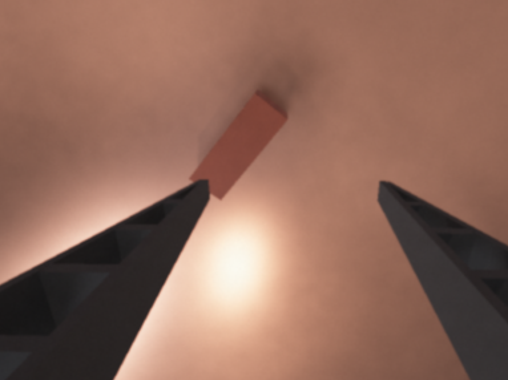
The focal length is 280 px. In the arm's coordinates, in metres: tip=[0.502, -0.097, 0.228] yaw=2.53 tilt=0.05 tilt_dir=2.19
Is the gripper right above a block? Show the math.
Block: at (241, 144)
Going straight down, the gripper lands at: (286, 121)
Gap right in the image: about -0.040 m
Gap up in the image: about -0.013 m
Image right, in the arm's axes = (cos(yaw), sin(yaw)) = (cos(2.53), sin(2.53)) = (-0.819, 0.574)
Image up, in the arm's axes = (-sin(yaw), cos(yaw)) = (-0.574, -0.819)
Move = gap right * image right + gap up * image up = -0.040 * (-0.819, 0.574) + (-0.013) * (-0.574, -0.819) = (0.040, -0.012) m
New position = tip + move = (0.502, -0.097) + (0.040, -0.012) = (0.542, -0.109) m
Distance to move = sqrt(0.040^2 + (-0.012)^2) = 0.042 m
Lined up (within 0.02 m)? 0.042 >= 0.02, so no
